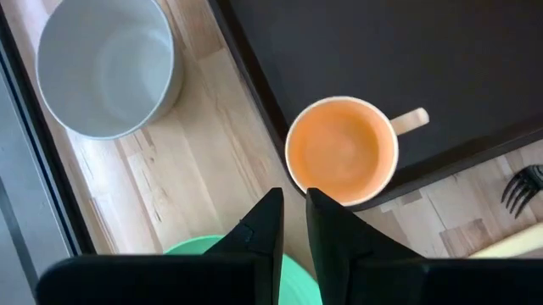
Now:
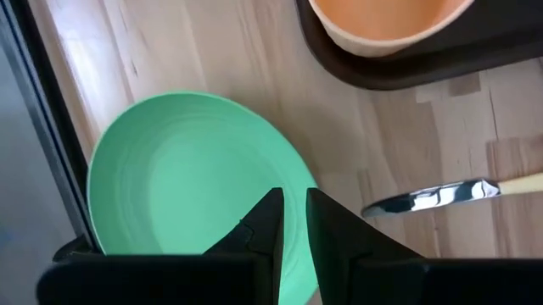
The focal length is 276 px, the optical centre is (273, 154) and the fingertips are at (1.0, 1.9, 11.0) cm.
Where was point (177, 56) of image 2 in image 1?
[194, 203]
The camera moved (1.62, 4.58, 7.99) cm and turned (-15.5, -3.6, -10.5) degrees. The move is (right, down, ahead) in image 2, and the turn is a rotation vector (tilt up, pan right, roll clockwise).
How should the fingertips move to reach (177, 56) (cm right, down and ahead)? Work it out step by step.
Match in image 1: (194, 203)
Lens distortion: small
With the camera's turn undone = (194, 203) rotated by (15.5, 3.6, 10.5) degrees = (212, 115)
Disparity in y = 115 - 56 = 59 px
Pixels from centre = 115 - 154 = -39 px
Depth = (focal length * move down - pixels from centre * move ahead) / disparity = (276 * 4.58 - (-39) * 7.99) / 59 = (1264.08 - (-311.61)) / 59 = 1575.69 / 59 = 26.7 cm
Right of the camera ~ -9.3 cm
Down from the camera ~ -9.6 cm
From the fingertips = (right, down, depth) - fingertips = (-9.3, -9.6, 26.7) - (1.0, 1.9, 11.0) = (-10.3, -11.5, 15.7) cm
Is that point where the fingertips would close? no
